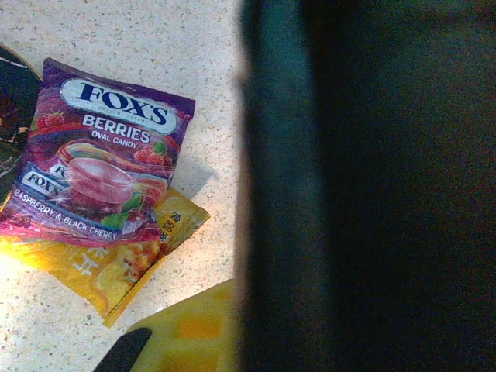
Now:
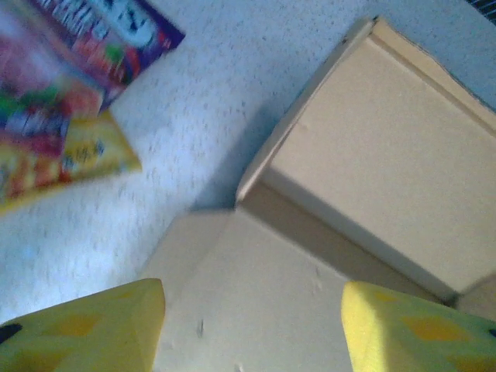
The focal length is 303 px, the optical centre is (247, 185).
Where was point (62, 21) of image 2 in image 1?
[120, 145]
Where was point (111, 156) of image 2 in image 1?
[186, 216]
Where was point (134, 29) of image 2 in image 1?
[163, 120]
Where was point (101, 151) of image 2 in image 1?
[178, 217]
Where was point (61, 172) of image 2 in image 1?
[160, 245]
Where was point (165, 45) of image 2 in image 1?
[186, 117]
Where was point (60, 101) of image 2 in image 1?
[145, 199]
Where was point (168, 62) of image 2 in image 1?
[192, 127]
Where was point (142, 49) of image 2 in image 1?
[174, 131]
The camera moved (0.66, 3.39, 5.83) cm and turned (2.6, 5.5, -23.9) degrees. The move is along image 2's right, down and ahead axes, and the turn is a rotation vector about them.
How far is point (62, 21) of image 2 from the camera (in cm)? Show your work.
Match in image 1: (120, 145)
Lens distortion: small
With the camera's turn undone = (120, 145) rotated by (-2.6, -5.5, 23.9) degrees = (112, 102)
Disparity in y = 102 - 21 = 81 px
Pixels from centre = 102 - 185 = -83 px
Depth = (focal length * move down - pixels from centre * move ahead) / disparity = (303 * 3.39 - (-83) * 5.83) / 81 = (1027.17 - (-483.89)) / 81 = 1511.06 / 81 = 18.7 cm
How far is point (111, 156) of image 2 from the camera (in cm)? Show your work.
Match in image 1: (186, 216)
Lens distortion: small
With the camera's turn undone = (186, 216) rotated by (-2.6, -5.5, 23.9) degrees = (145, 196)
Disparity in y = 196 - 156 = 40 px
Pixels from centre = 196 - 185 = 11 px
Depth = (focal length * move down - pixels from centre * move ahead) / disparity = (303 * 3.39 - 11 * 5.83) / 40 = (1027.17 - 64.13) / 40 = 963.04 / 40 = 24.1 cm
